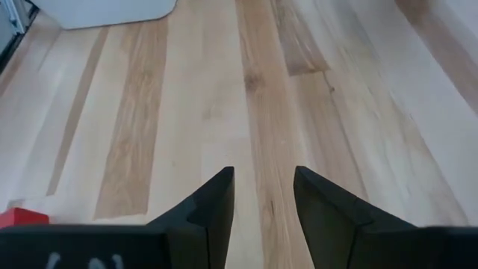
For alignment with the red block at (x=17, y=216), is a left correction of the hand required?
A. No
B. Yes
B
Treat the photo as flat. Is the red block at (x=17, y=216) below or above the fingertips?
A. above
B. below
B
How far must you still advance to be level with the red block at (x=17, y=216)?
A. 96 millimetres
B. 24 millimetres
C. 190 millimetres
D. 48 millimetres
D
